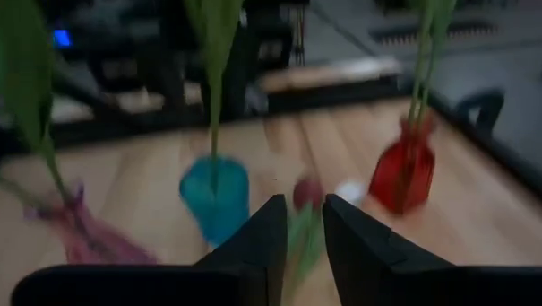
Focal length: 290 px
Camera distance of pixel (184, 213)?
about 35.6 cm
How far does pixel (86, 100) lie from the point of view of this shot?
about 44.4 cm
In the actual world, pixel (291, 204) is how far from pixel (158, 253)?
about 15.8 cm
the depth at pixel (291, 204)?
about 35.3 cm
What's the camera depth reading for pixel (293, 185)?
about 37.7 cm
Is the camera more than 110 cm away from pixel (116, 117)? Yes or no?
no
